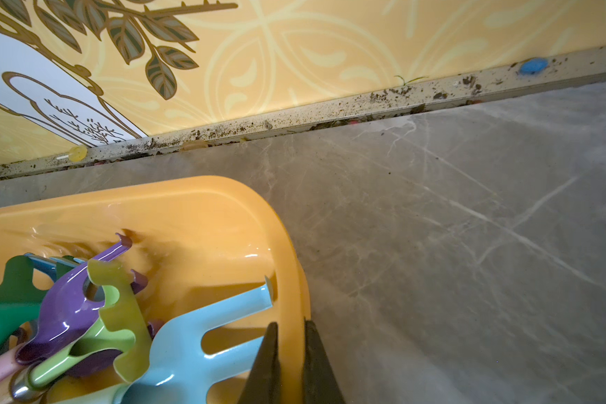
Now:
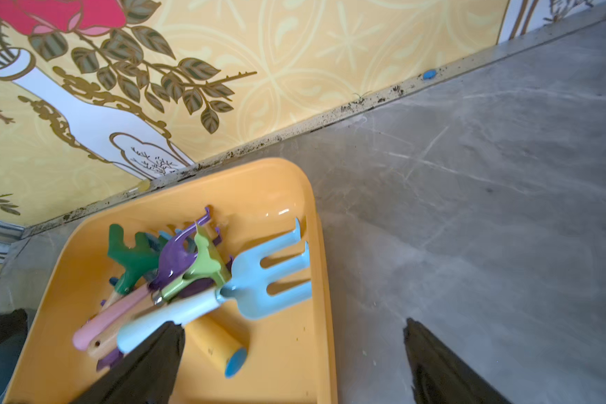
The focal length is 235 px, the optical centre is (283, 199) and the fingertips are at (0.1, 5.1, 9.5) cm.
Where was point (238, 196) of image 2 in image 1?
[177, 221]
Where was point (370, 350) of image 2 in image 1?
out of view
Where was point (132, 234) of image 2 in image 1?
[2, 262]
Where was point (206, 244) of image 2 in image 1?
[114, 296]
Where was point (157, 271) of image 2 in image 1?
[37, 325]
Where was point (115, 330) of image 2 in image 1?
out of view
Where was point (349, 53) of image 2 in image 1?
out of view
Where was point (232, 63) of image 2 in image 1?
out of view
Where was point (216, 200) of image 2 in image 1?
[144, 221]
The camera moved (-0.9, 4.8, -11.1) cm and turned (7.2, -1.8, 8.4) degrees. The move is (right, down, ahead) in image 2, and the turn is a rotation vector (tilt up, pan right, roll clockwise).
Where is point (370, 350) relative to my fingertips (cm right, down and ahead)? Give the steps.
Same point in image 1: out of view, so can't triangulate
Depth by eye ≈ 18.6 cm
Right of the camera ≈ 6.9 cm
Down from the camera ≈ 11.1 cm
From the fingertips = (right, down, depth) - fingertips = (6.9, 11.1, 18.6) - (0.1, 5.1, 9.5) = (6.8, 6.0, 9.1) cm
Between the fingers? no
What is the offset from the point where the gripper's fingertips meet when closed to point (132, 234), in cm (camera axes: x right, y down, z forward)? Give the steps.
Same point in image 1: (2, 262)
Lens distortion: small
Corrected for the turn = (2, 262) rotated by (-7.2, 1.8, -8.4) degrees = (19, 333)
Shift in x = 19 - 132 = -113 px
Pixels from centre = 19 - 283 = -264 px
Depth = (focal length × move right - pixels from centre × move ahead) / shift = (235 × (-0.9) - (-264) × (-11.1)) / (-113) = (-211.5 - 2930.4) / (-113) = -3141.9 / (-113) = 27.8 cm
Right of the camera ≈ -17.9 cm
Down from the camera ≈ 3.9 cm
From the fingertips = (right, down, depth) - fingertips = (-17.9, 3.9, 27.8) - (0.1, 5.1, 9.5) = (-18.0, -1.2, 18.3) cm
Between the fingers? no
